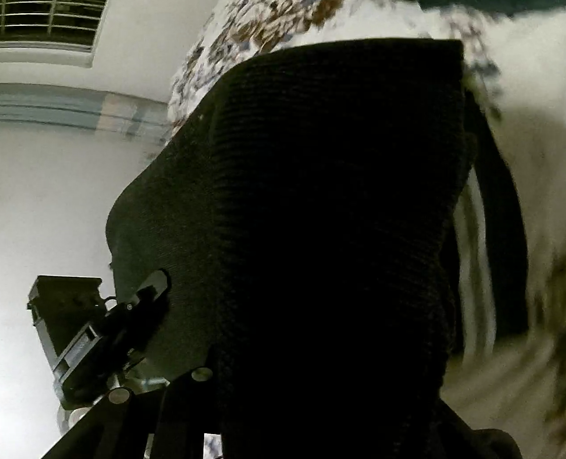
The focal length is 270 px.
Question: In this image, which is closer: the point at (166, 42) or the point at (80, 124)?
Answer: The point at (166, 42)

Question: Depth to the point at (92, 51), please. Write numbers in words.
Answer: Ninety-nine centimetres

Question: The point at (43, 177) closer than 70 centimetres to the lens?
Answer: No

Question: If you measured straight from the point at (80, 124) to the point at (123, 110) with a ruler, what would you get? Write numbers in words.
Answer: Thirty-three centimetres

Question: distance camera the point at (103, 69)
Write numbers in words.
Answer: One hundred fifteen centimetres

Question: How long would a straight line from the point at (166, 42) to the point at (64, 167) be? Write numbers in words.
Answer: One hundred thirteen centimetres

